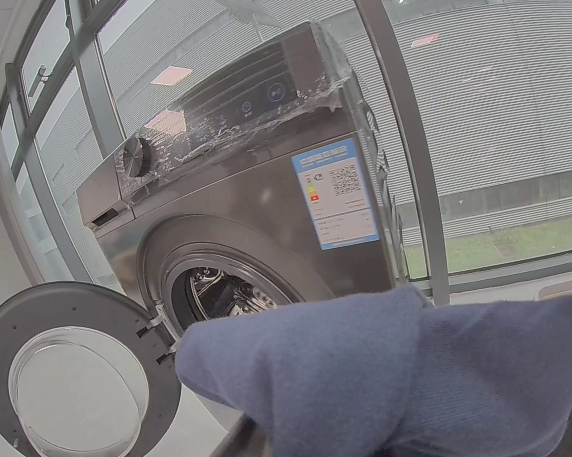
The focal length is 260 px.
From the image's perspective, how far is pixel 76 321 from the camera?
391mm

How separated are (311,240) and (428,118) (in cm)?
84.9

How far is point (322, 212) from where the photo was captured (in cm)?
27.4

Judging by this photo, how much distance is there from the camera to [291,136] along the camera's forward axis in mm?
255

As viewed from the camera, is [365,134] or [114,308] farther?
[114,308]

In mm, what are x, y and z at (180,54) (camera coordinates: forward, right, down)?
(1085, -526, -863)

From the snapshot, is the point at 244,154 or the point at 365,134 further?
the point at 244,154

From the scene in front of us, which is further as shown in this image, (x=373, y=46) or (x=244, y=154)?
(x=373, y=46)

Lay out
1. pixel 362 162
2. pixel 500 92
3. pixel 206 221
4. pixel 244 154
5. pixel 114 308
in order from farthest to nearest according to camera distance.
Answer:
pixel 500 92
pixel 114 308
pixel 206 221
pixel 244 154
pixel 362 162

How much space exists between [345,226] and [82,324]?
510 mm

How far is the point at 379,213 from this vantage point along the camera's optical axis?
255 millimetres

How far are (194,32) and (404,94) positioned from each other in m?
1.002

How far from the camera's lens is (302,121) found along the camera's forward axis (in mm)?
244

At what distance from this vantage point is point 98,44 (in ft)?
4.032

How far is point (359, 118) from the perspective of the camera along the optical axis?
0.238m

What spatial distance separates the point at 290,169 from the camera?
0.269m

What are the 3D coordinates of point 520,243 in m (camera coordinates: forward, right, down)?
(0.833, 0.990, 0.048)

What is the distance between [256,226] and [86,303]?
38.9 centimetres

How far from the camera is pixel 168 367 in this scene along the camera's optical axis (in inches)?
19.33

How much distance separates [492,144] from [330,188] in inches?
36.31

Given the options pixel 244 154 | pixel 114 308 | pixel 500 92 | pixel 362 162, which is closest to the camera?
pixel 362 162

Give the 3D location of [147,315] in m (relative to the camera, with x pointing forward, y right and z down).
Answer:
(0.495, -0.301, 0.183)

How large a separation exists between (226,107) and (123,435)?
2.232 ft
